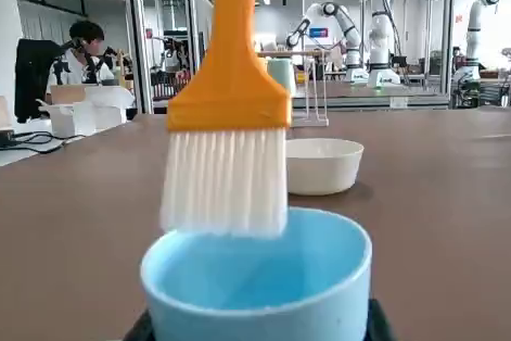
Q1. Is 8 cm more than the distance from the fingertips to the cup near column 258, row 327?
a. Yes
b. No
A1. a. Yes

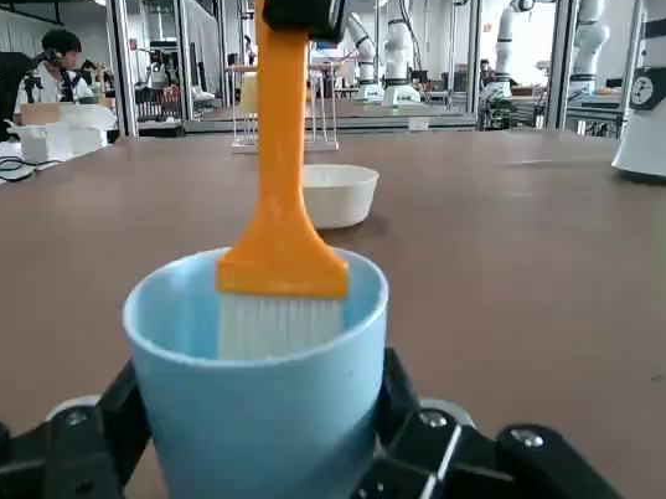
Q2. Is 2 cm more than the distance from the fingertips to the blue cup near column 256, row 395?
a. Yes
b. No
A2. b. No

